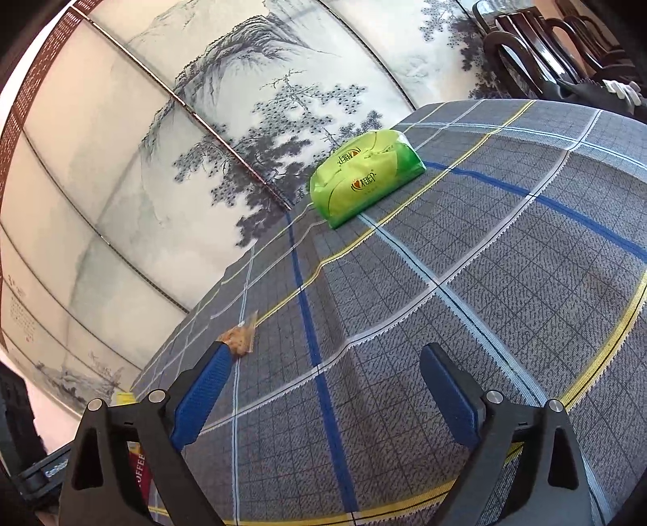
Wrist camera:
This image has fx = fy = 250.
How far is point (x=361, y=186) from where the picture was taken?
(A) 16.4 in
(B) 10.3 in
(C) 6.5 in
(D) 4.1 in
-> (B)
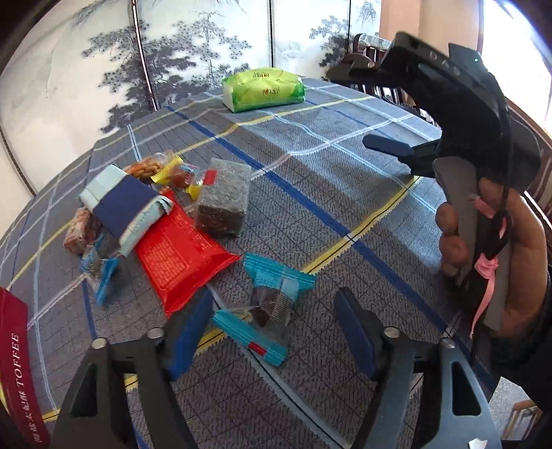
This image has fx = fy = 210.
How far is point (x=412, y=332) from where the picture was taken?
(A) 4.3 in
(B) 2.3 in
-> (A)
